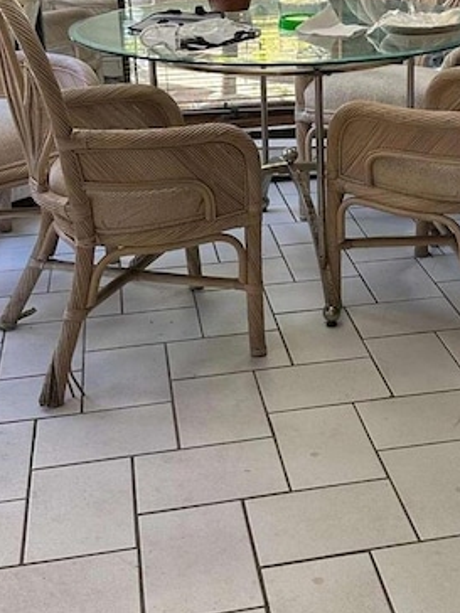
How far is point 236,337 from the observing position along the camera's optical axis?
8.84 ft

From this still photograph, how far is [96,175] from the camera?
7.45 feet

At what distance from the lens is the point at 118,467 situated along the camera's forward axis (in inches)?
86.3

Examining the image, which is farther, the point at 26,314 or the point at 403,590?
the point at 26,314

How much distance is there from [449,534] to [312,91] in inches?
72.8

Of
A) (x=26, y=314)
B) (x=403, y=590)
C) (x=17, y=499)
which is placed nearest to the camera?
(x=403, y=590)

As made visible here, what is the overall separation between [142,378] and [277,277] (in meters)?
0.68

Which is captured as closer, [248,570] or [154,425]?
[248,570]

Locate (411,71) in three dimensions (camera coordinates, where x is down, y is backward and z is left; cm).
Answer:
(-73, -289, -57)

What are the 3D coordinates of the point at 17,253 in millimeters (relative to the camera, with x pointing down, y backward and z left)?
(-187, -3316, 704)

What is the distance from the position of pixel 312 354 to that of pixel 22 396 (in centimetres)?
74

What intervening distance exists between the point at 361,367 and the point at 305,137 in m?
1.17

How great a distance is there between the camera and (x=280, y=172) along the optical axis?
11.0 feet

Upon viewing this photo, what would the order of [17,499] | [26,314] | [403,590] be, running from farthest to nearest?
[26,314] → [17,499] → [403,590]

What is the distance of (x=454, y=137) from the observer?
2352 mm

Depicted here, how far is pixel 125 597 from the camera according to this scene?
1839 millimetres

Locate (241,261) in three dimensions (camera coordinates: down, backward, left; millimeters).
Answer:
(-119, -2500, -33)

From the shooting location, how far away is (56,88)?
2117mm

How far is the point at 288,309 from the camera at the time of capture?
2.83 meters

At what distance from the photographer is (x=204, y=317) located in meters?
2.82

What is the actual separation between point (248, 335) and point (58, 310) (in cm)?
61

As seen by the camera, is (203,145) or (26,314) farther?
(26,314)

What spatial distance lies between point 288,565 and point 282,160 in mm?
1761
